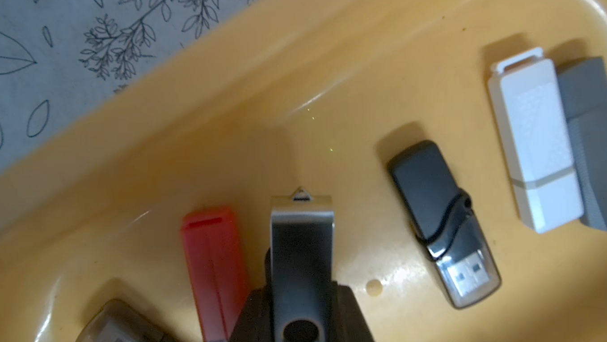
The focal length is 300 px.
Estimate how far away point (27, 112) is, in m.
0.095
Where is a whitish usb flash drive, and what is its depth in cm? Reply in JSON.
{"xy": [524, 81], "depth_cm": 9.4}
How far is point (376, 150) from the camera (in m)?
0.098
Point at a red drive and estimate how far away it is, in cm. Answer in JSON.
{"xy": [211, 234], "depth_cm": 9.2}
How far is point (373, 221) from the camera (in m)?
0.102
